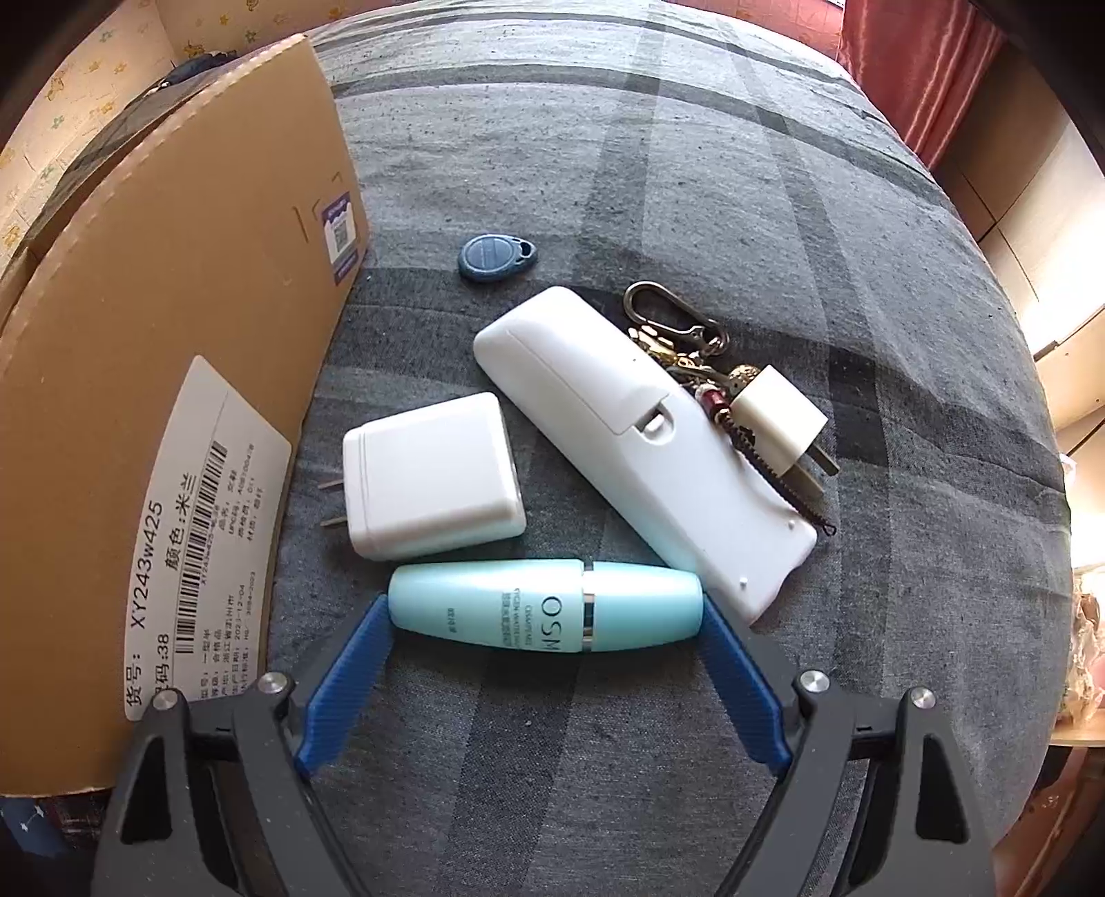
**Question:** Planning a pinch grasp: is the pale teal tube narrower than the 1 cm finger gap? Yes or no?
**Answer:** no

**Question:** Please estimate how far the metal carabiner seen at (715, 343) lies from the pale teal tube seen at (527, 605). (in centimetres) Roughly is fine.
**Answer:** 12

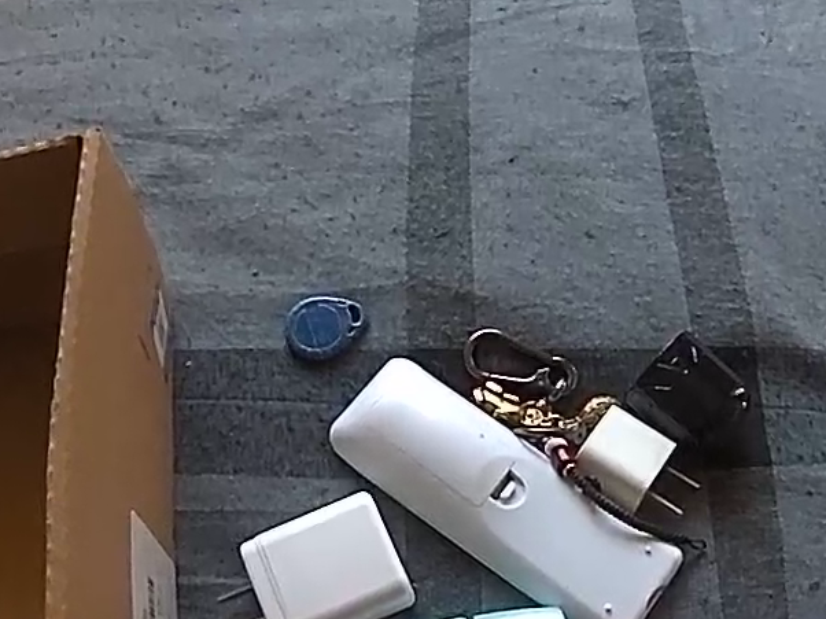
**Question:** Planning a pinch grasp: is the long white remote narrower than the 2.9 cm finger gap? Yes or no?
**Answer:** no

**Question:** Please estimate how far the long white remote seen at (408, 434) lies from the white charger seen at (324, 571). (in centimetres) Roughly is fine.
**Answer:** 6

